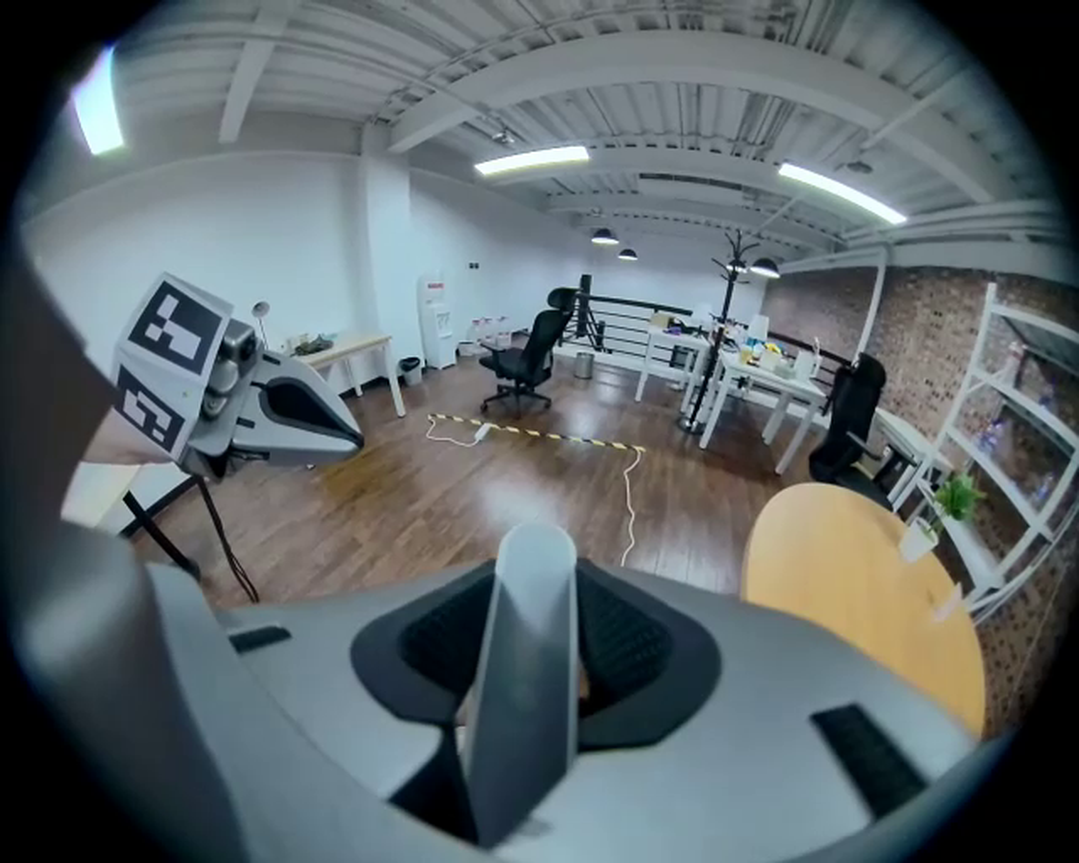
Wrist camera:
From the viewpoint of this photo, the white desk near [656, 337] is 228.9 centimeters away.
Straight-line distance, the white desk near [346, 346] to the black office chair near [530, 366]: 145.6 centimeters.
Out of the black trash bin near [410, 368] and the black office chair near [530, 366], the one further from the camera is the black trash bin.
